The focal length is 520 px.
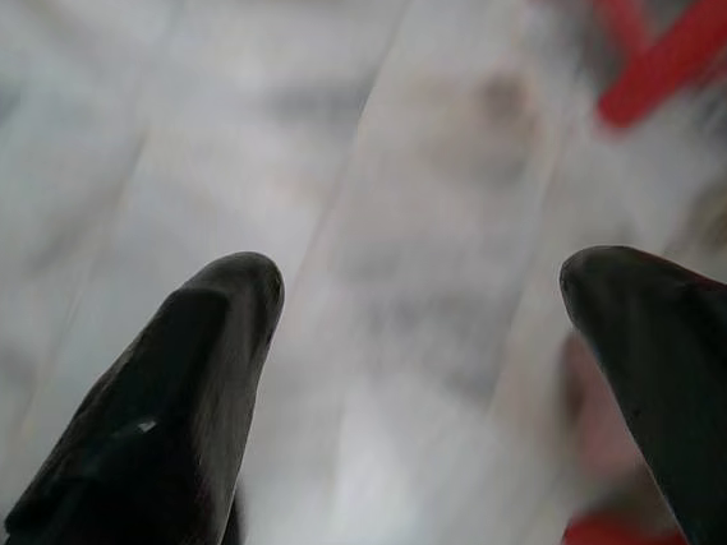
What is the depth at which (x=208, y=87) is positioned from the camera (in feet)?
2.537

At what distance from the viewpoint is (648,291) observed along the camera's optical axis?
0.080 metres

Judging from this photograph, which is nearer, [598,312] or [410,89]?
[598,312]

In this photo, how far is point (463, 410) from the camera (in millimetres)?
707

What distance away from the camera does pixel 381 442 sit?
670 millimetres

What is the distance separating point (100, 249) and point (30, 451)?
25.2 centimetres

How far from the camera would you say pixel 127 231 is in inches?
26.46

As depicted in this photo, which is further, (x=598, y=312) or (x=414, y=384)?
(x=414, y=384)

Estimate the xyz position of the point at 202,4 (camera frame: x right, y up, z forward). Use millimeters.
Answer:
(-256, 428, 804)

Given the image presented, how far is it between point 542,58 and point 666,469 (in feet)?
3.076

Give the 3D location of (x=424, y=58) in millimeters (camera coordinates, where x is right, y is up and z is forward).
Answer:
(101, 351, 838)

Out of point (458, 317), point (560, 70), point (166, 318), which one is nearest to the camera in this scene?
point (166, 318)

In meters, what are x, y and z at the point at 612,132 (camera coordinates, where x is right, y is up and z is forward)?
(0.419, 0.236, 0.869)

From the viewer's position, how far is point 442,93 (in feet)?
2.720

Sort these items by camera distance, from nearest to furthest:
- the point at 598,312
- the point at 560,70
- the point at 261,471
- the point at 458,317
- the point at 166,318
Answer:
the point at 166,318
the point at 598,312
the point at 261,471
the point at 458,317
the point at 560,70

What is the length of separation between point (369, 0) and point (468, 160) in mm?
316

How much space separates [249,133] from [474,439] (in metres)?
0.541

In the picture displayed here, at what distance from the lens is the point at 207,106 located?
2.507ft

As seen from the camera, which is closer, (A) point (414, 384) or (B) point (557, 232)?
(A) point (414, 384)

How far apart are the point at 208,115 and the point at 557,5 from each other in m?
0.647

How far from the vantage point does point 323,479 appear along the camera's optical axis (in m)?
0.644

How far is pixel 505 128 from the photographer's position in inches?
33.10

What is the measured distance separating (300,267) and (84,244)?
0.925ft
